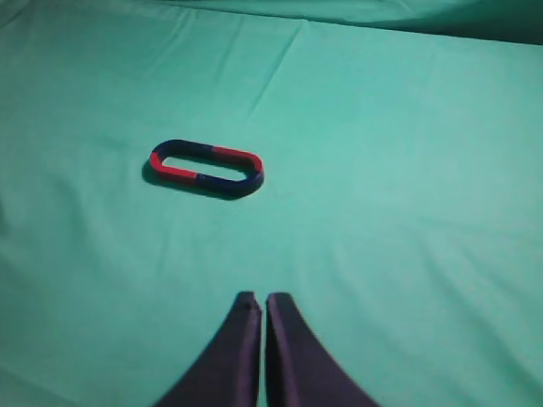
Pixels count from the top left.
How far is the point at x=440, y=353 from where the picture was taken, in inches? 17.3 inches
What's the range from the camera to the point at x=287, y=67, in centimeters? 73.6 centimeters
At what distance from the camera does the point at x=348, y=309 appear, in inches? 18.8 inches
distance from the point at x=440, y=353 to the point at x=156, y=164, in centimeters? 40.2 centimeters
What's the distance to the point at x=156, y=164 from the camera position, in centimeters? 61.0 centimeters
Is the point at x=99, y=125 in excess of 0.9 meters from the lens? no
